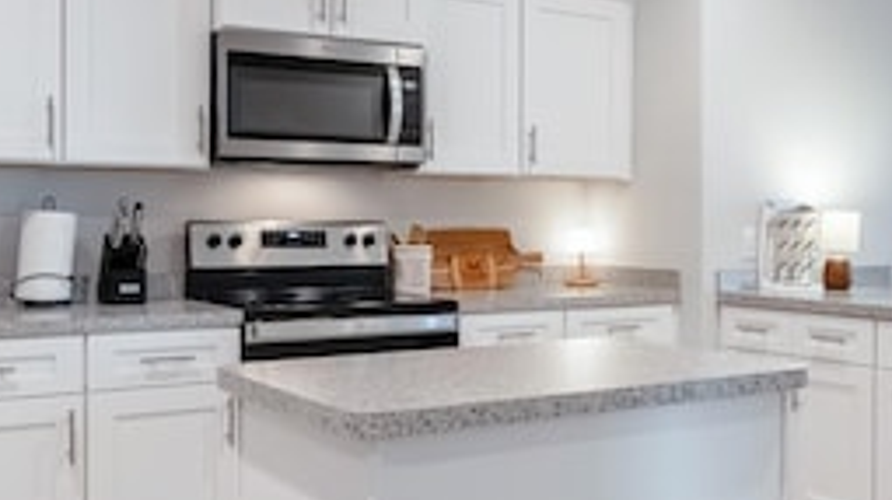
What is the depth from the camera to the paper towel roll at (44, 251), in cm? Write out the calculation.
Edges: (48, 208), (42, 305)
Real size parallel to the image plane ≈ 29.1 cm
Apparent size = √((48 − 42)² + (305 − 208)²) = 97 px
Focal length ≈ 1140 px
Depth = focal length × real size / apparent size = 1140 × 29.1 / 97 = 342.0 cm
